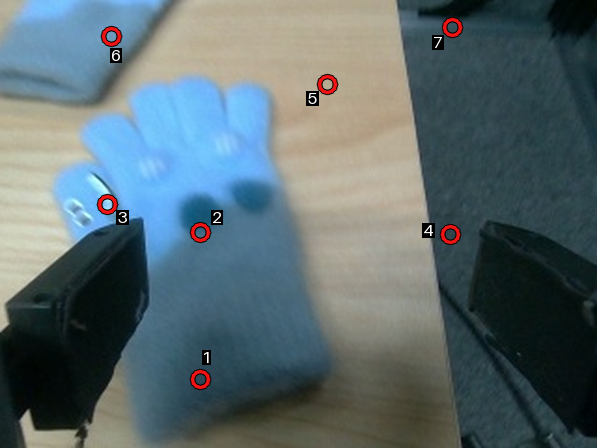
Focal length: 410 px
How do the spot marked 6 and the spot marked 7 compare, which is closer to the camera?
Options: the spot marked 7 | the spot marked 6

the spot marked 6

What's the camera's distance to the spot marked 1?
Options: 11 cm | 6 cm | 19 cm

11 cm

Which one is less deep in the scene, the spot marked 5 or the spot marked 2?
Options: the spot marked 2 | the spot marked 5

the spot marked 2

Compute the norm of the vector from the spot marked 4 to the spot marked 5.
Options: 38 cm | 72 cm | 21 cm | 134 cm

72 cm

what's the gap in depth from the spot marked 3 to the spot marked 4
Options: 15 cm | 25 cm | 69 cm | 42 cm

69 cm

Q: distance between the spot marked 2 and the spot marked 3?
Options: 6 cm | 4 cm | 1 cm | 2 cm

4 cm

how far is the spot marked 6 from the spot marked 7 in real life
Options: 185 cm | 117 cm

117 cm

